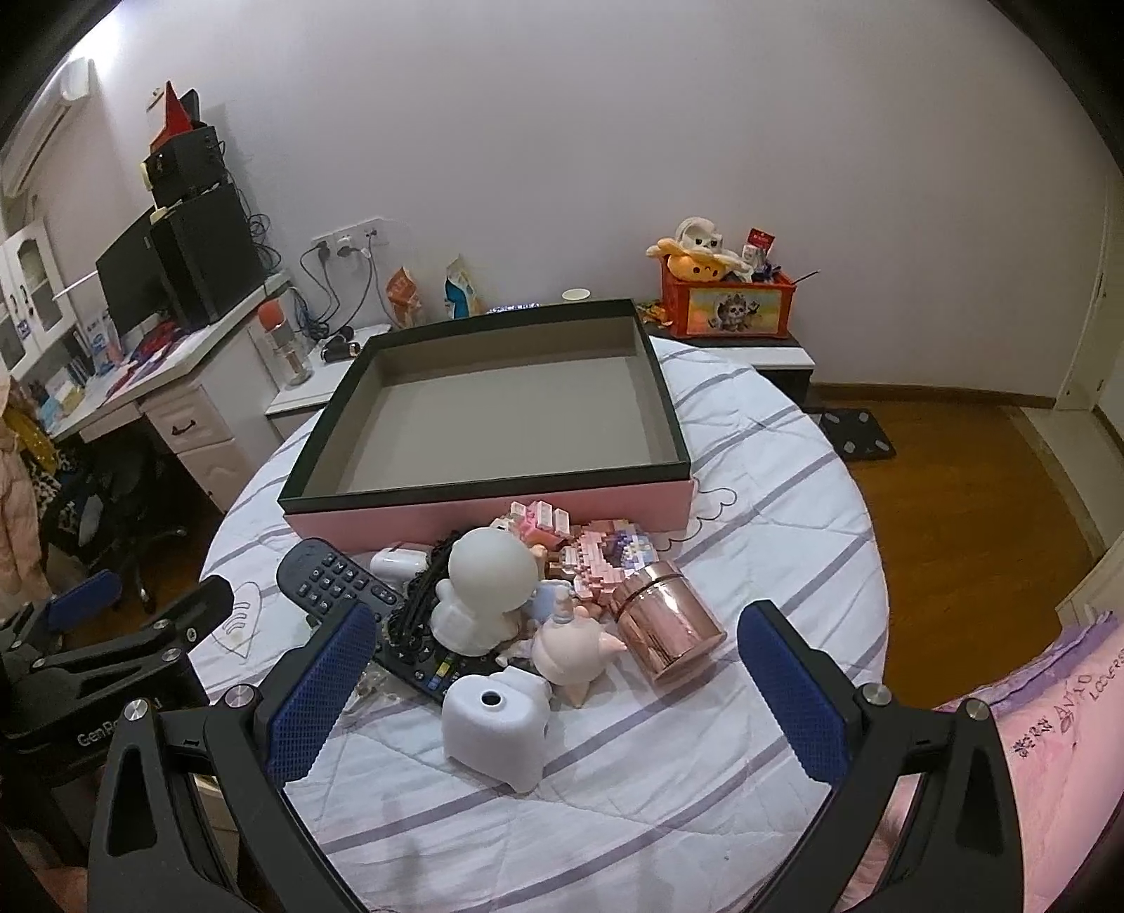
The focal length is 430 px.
Which is farther away in this picture, the black remote at x=317, y=575 or the shiny copper canister?
A: the shiny copper canister B: the black remote
B
How wide is the shiny copper canister where the fingers would close on it?
A: 43 mm B: 25 mm
A
The shiny copper canister at x=665, y=622 and the black remote at x=317, y=575: distance?
A: 405 mm B: 198 mm
B
